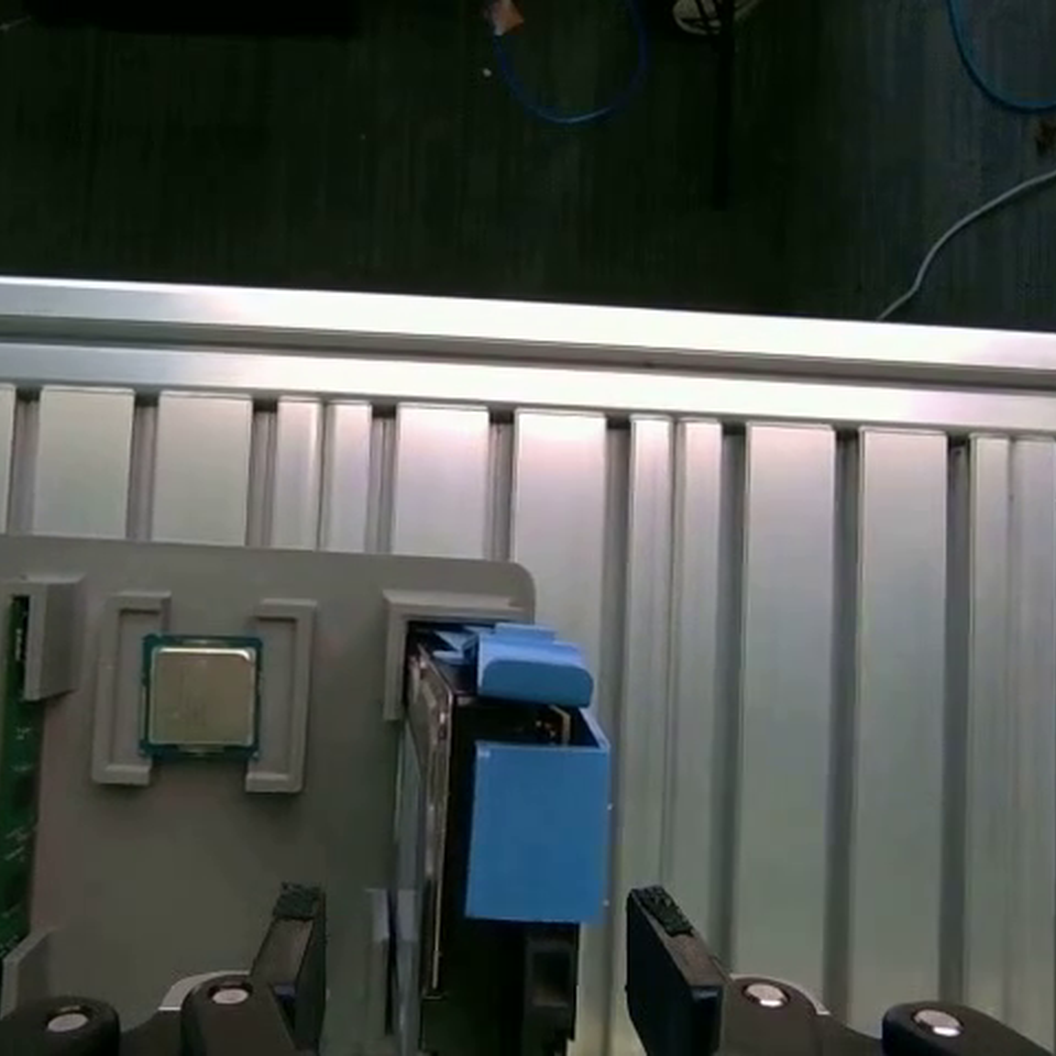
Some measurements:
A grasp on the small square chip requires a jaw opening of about 0.035 metres.
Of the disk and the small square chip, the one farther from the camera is the small square chip.
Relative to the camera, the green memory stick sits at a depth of 0.252 metres.
